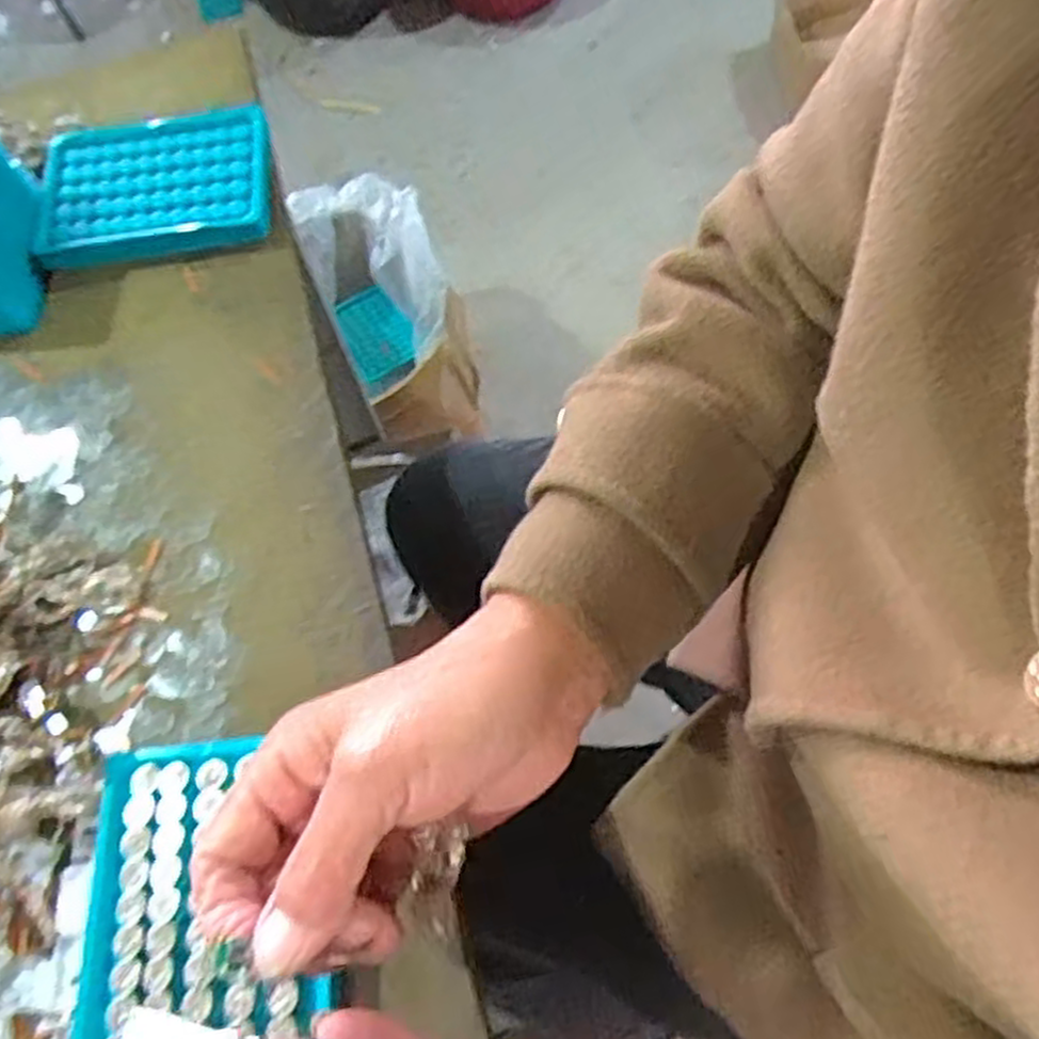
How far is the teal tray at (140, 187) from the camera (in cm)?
49.0
